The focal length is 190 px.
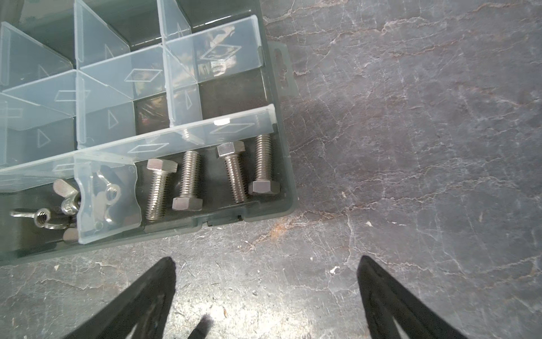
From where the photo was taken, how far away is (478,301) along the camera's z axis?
146 millimetres

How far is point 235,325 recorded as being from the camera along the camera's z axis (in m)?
0.17

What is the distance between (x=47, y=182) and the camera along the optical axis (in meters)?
0.20

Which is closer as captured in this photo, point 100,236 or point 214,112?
point 100,236

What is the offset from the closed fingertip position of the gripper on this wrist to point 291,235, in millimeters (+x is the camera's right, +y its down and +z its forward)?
(24, 11, 75)

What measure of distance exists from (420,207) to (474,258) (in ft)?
0.17

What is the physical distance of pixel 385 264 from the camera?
0.16 metres

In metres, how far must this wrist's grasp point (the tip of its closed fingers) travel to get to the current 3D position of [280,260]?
0.08

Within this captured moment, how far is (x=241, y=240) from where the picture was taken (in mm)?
174

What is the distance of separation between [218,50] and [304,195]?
138mm

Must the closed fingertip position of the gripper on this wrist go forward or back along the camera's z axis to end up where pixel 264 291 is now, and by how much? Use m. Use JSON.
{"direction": "forward", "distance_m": 0.072}

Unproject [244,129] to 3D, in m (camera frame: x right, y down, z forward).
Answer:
(-0.018, -0.025, 0.154)

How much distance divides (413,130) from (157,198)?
23.3 centimetres

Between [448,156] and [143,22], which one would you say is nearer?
[448,156]

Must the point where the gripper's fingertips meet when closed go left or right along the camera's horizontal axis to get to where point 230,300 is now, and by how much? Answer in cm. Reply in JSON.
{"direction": "left", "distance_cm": 3.0}

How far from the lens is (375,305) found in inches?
3.27

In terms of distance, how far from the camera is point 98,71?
0.15 metres

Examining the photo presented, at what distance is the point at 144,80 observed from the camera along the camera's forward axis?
0.576ft

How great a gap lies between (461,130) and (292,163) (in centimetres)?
14.7

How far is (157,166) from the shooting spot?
16.6cm

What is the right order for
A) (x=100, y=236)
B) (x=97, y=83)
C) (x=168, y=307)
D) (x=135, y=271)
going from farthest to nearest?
(x=135, y=271), (x=97, y=83), (x=100, y=236), (x=168, y=307)

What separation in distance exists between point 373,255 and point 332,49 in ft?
0.59

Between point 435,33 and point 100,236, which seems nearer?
point 100,236

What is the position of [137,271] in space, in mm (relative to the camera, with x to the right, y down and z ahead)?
(-124, 98, 183)

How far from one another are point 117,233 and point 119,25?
187 millimetres

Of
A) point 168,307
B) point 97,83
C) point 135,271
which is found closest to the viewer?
point 168,307

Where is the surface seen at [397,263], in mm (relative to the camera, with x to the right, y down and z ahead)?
(108, 78, 156)
